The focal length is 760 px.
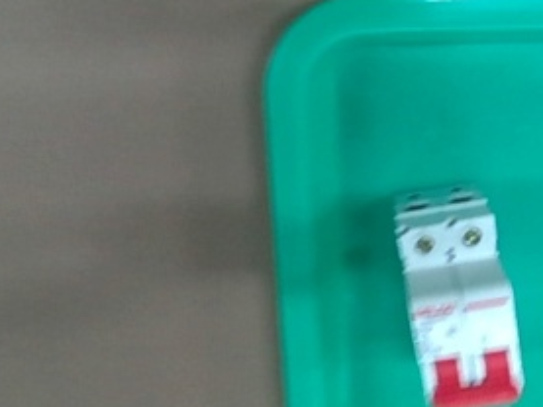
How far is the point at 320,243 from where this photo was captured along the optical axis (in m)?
0.306

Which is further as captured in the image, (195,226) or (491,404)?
(195,226)

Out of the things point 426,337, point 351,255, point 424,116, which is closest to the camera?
point 426,337

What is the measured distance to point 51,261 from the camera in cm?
34.5

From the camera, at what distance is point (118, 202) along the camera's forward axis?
331mm

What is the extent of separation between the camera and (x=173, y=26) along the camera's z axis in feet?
0.986

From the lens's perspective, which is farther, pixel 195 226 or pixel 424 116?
pixel 195 226

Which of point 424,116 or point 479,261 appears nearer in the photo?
point 479,261

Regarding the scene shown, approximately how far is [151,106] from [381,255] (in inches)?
4.50

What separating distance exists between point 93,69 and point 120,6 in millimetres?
28

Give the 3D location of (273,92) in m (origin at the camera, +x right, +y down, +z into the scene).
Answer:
(0.001, -0.041, 0.279)

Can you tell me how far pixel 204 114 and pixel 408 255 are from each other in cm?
10.2

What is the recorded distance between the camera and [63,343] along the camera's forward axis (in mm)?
361

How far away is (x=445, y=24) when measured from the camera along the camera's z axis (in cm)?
26.8

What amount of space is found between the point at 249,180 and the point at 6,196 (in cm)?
10.4

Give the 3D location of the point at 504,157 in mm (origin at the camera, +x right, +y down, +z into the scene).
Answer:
(96, -19, 303)

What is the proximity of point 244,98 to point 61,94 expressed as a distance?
0.074 meters

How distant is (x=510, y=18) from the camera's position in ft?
0.870

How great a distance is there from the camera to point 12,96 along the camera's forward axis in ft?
1.045

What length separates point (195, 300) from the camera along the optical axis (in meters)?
0.346

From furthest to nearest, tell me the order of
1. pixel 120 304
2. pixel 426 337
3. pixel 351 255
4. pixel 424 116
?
pixel 120 304 > pixel 351 255 > pixel 424 116 > pixel 426 337

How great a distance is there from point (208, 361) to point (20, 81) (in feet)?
0.483

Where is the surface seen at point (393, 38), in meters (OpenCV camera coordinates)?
(0.046, -0.062, 0.279)
